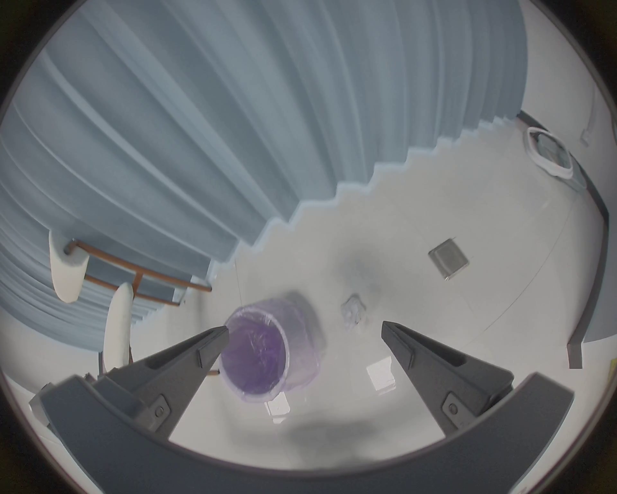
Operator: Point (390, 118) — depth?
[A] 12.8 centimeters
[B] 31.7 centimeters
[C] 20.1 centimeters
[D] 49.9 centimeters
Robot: [D]
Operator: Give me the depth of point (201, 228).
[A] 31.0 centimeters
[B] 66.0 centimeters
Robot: [B]
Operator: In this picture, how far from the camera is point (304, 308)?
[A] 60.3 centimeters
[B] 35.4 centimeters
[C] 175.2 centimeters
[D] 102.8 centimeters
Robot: [A]
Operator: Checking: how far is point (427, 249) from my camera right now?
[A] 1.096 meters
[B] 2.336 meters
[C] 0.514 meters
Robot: [C]
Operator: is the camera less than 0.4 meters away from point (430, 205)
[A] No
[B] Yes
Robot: [A]
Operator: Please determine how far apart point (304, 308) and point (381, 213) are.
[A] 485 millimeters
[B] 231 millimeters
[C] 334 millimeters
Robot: [A]
